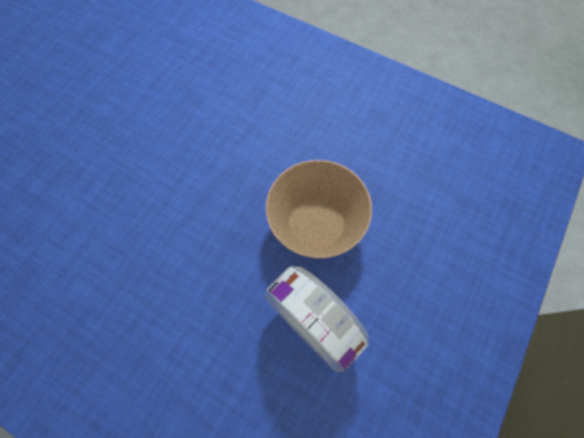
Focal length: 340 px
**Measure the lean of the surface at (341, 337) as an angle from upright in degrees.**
58

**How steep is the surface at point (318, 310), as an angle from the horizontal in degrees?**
1

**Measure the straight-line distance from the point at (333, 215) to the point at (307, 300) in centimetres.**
12.5

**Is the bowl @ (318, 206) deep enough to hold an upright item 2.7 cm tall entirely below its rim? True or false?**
true

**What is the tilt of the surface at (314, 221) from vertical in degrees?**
90

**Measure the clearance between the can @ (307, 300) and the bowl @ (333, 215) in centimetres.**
1.1

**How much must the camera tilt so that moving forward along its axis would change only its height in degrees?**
21

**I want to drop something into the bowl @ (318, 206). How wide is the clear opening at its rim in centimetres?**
8.9

